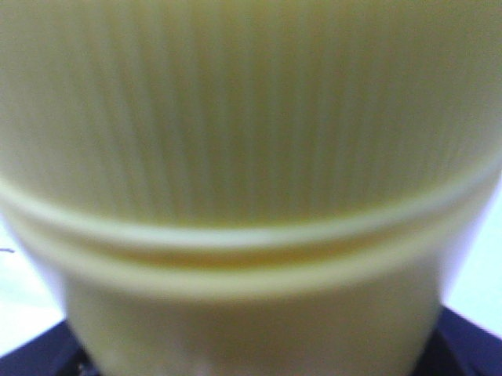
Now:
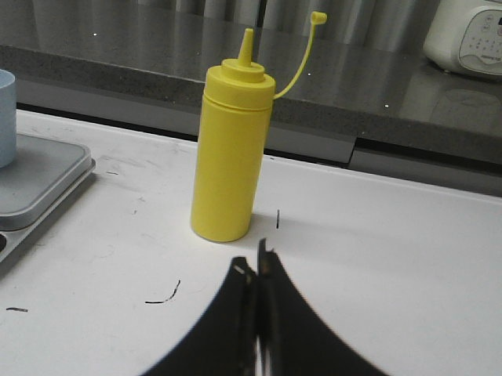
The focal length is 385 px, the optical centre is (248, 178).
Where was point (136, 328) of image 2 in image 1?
out of view
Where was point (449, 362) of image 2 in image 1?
out of view
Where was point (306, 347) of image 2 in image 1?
on the gripper
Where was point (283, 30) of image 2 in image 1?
out of view
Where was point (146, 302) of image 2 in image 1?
out of view
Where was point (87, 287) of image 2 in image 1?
out of view
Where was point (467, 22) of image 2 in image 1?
out of view
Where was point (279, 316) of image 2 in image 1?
on the gripper
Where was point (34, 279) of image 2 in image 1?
out of view
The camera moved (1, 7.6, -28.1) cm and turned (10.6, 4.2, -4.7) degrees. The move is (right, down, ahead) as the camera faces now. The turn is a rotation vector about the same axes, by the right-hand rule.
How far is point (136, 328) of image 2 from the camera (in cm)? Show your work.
Match in image 1: out of view, so can't triangulate
Depth ≈ 29.0 cm
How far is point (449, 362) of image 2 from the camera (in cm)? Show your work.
Match in image 1: out of view, so can't triangulate
Depth ≈ 30.7 cm
